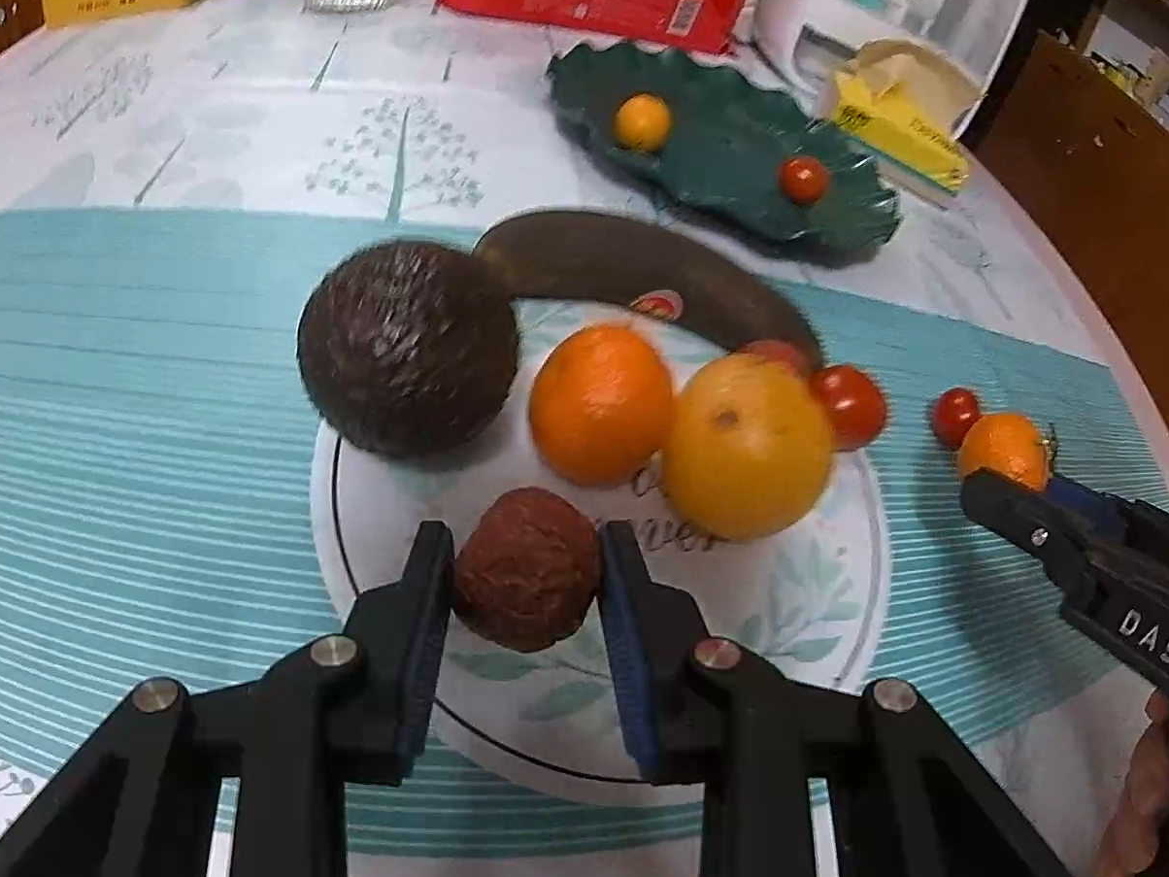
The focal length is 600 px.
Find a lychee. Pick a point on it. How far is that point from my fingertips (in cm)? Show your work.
Where the fingertips would meet: at (514, 545), depth ≈ 13.1 cm
Lychee: at (527, 566), depth ≈ 10.3 cm
Ahead = object depth − fingertip depth = 10.3 − 13.1 = -2.8 cm
Right of the fingertips ≈ 0.2 cm
Down from the fingertips ≈ -0.3 cm
Total distance = √(ahead² + right² + down²) = √((-2.8)² + 0.2² + (-0.3)²) = 2.8 cm
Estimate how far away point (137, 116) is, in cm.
28.1
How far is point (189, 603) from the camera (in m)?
0.137
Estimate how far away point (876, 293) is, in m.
0.290
